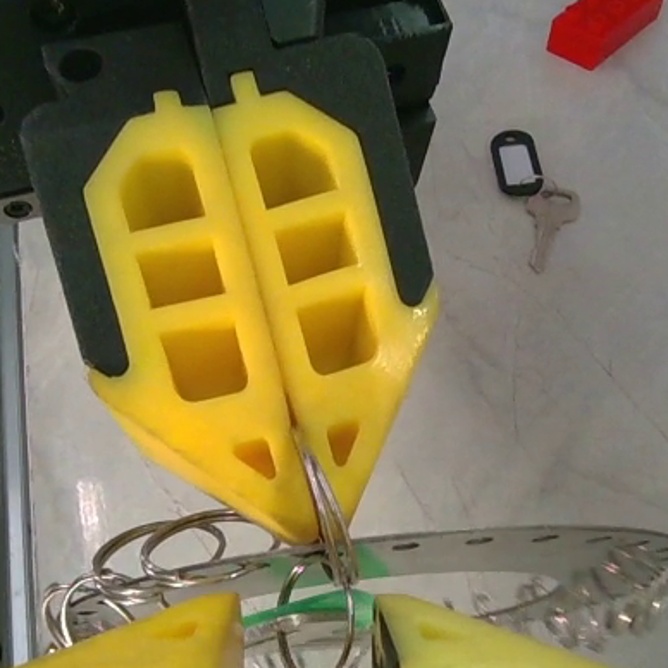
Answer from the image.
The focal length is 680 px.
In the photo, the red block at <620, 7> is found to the right of the gripper.
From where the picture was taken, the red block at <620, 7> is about 371 millimetres away.
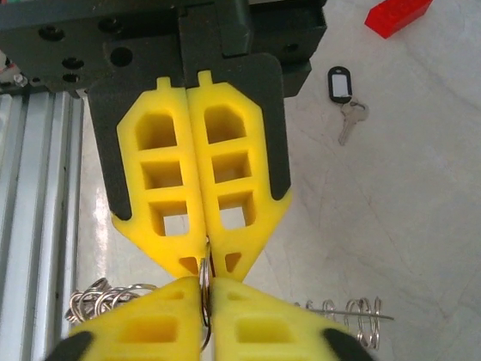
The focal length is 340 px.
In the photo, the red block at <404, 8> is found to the right of the gripper.
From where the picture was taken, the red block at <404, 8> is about 357 millimetres away.
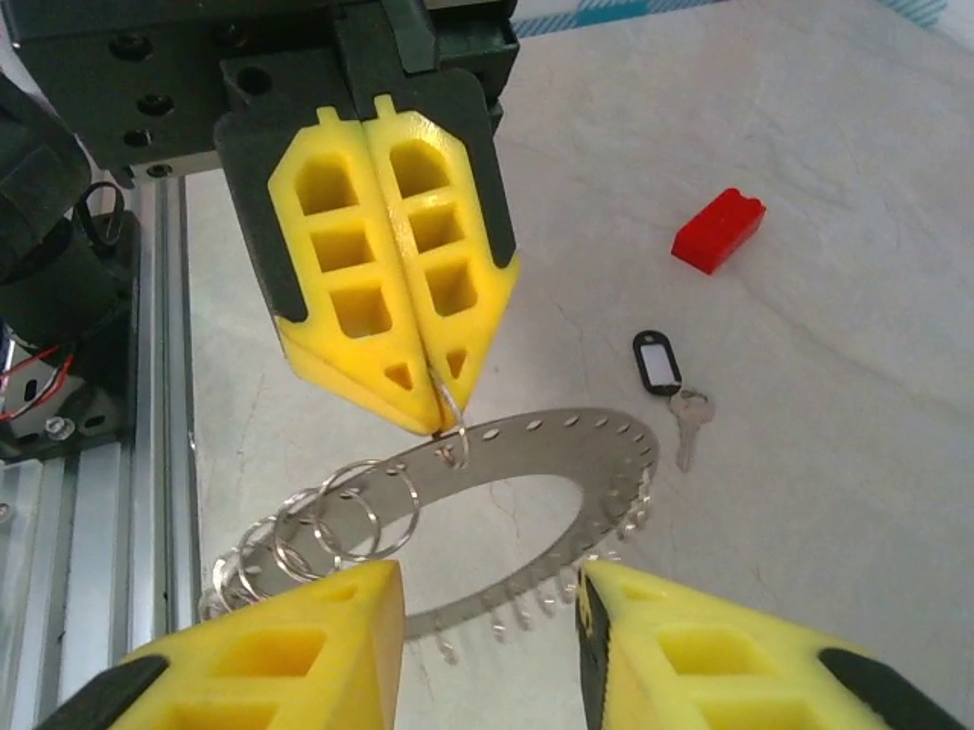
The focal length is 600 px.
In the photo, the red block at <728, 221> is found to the right of the gripper.
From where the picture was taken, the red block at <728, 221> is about 397 millimetres away.
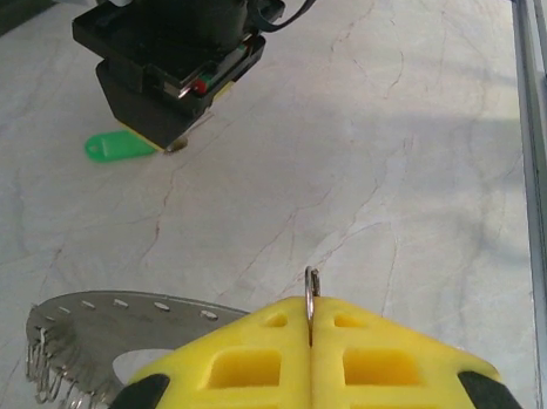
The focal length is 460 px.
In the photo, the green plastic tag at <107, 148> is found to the left of the gripper.
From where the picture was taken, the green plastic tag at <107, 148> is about 305 millimetres away.
